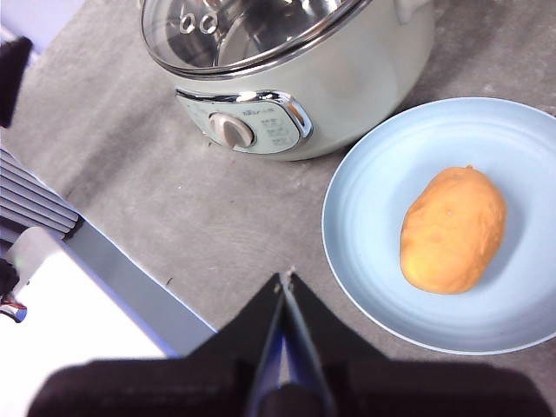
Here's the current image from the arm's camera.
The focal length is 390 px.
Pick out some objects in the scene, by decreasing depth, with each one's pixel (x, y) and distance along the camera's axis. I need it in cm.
- light blue plate: [368, 196]; 33.8 cm
- white electric cooking pot: [273, 79]; 27.5 cm
- orange potato: [450, 234]; 24.8 cm

